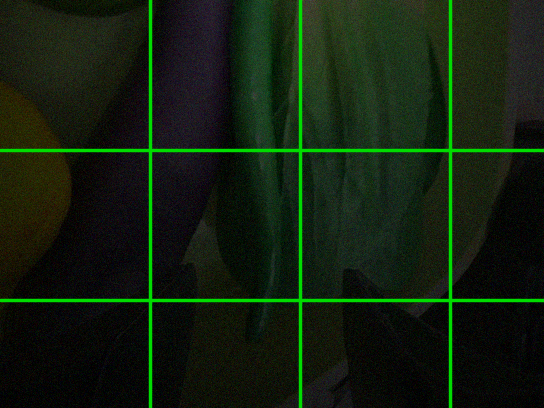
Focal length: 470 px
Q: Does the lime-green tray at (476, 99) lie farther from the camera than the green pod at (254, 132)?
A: yes
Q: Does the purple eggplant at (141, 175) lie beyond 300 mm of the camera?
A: no
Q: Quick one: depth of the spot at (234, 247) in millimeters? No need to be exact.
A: 194 mm
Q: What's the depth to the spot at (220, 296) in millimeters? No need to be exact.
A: 224 mm
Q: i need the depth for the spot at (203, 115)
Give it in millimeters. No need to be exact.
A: 170 mm
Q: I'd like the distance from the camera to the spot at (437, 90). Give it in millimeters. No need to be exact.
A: 200 mm
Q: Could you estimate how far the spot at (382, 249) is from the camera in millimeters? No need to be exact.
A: 193 mm
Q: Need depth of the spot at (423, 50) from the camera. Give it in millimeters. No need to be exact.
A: 186 mm
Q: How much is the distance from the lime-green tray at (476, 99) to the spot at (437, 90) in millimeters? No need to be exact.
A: 30 mm
